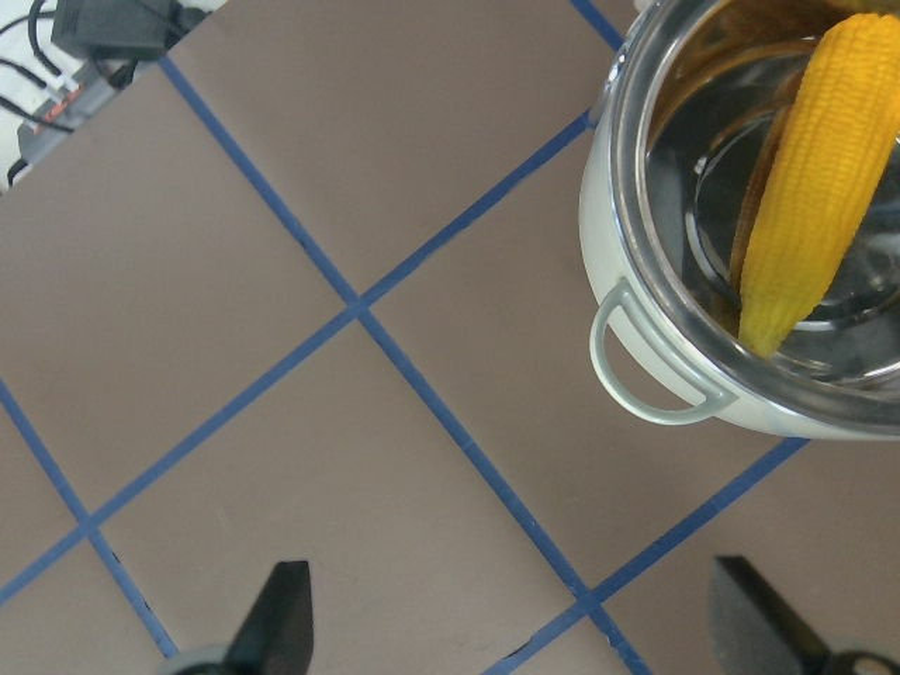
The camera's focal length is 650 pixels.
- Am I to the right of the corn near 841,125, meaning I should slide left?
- no
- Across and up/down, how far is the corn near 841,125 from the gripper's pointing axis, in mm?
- right 179 mm, up 146 mm
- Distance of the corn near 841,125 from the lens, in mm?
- 320 mm
